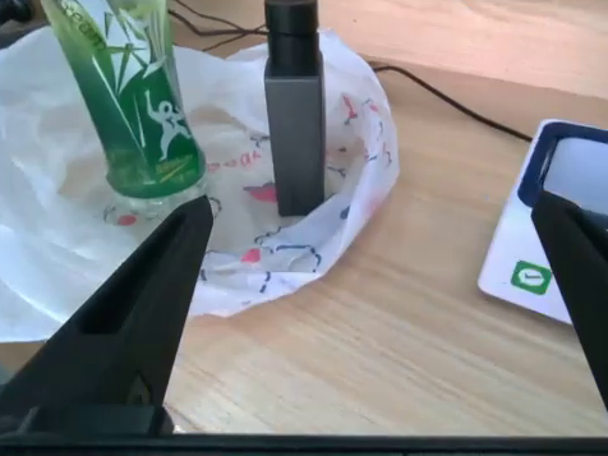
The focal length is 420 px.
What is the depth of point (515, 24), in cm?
47.3
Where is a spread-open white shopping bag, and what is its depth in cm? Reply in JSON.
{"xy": [14, 150], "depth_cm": 24.3}
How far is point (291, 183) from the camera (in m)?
0.297
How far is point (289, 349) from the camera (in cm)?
24.3
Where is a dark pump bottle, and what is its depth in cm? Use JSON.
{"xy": [294, 109], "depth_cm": 25.7}
